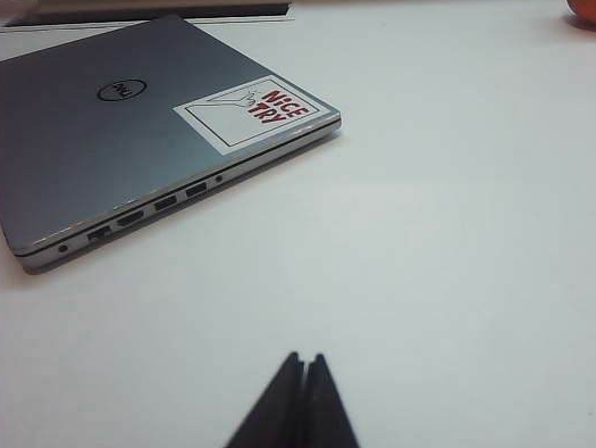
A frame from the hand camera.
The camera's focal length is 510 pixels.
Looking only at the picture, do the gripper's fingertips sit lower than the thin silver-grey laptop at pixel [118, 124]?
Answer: Yes.
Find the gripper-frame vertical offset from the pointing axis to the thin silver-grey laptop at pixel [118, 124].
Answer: It's 9.3 centimeters down in the gripper's frame.
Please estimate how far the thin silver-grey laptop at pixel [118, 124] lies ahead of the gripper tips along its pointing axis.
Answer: Approximately 29.1 centimeters.
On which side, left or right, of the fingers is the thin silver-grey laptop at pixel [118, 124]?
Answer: Left, as far as I can tell.
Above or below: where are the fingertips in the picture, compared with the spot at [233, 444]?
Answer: The fingertips appear above the spot at [233, 444] in the picture.
